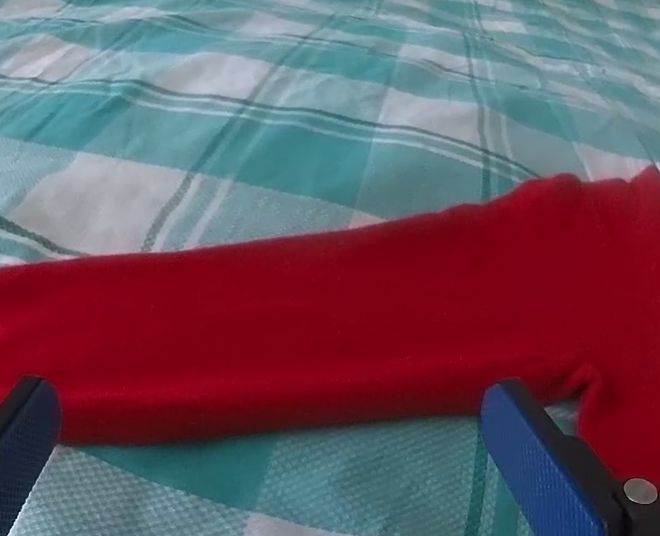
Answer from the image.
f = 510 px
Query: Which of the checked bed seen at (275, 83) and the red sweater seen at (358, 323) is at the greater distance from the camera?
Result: checked bed
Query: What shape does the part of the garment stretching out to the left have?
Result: It is a long, tube-like strip that widens toward the right.
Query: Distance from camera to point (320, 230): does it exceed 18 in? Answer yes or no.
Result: no
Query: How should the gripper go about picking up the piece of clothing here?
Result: Pinch the fabric gently and lift it slowly so it doesn't stretch or drag the cloth underneath.
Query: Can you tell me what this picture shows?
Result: A red garment lies on a teal and white checked cloth, with two blue and black gripper fingers reaching in from the bottom.
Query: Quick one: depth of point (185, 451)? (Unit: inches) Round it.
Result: 7
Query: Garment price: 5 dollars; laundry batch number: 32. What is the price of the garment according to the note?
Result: The garment's price is 5 dollars.
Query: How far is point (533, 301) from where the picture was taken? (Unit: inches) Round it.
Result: 9
